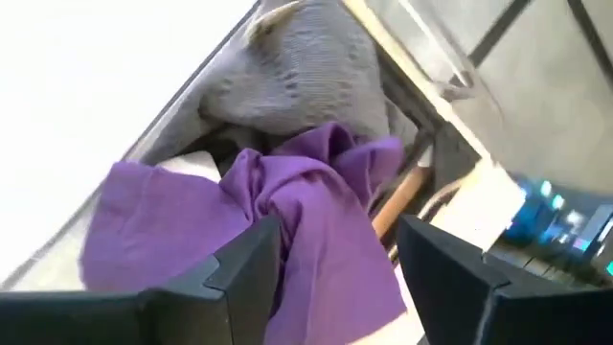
How far would my fingertips travel in a straight line to get to the grey towel at (290, 80)?
(a) 8.9 centimetres
(b) 19.1 centimetres

a

